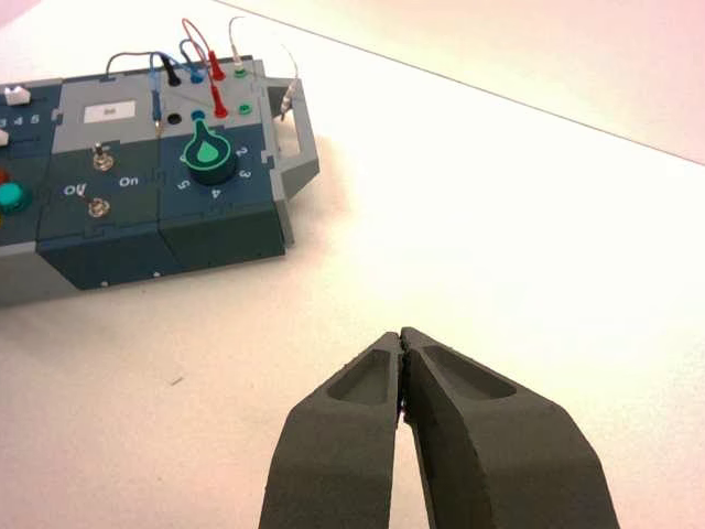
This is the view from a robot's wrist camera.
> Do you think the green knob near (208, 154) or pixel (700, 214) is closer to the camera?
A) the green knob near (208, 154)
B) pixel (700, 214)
A
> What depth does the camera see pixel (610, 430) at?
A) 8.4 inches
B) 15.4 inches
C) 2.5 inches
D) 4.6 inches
B
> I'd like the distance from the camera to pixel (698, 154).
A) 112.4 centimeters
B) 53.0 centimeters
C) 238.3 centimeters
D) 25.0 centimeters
B
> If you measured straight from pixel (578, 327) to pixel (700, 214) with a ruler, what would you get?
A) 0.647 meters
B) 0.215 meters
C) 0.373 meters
B
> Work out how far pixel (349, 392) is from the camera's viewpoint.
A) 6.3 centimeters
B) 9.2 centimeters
B
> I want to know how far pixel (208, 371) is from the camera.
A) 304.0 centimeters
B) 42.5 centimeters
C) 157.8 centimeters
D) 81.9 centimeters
B
